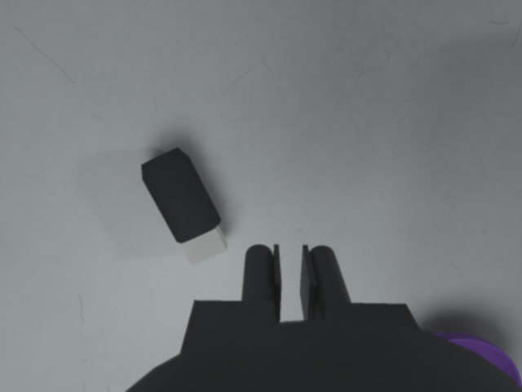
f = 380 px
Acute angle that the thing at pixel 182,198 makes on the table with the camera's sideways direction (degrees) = 65
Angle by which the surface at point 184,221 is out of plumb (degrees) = 90
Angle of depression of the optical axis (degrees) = 75
